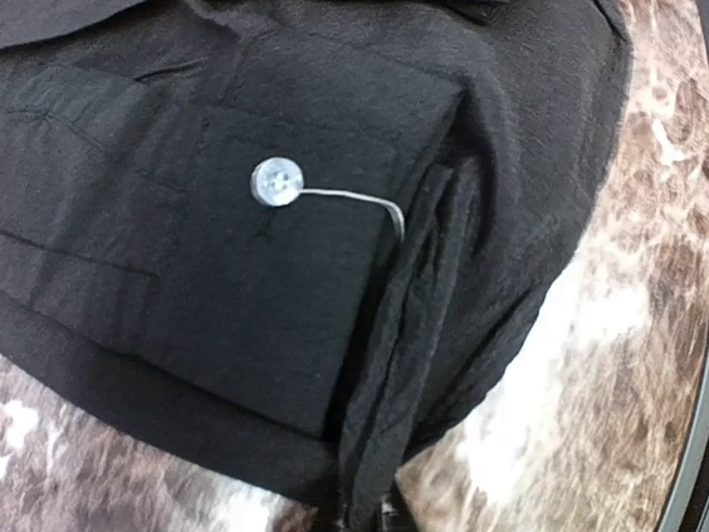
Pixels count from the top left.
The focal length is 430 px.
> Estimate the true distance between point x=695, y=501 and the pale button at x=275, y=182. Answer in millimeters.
around 152 millimeters
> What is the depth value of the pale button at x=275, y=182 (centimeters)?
around 10.2 centimeters
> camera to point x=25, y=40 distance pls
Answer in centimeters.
around 12.3 centimeters
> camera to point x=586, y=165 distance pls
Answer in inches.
around 4.3 inches
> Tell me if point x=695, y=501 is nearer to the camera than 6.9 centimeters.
no
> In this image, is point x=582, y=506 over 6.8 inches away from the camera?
no
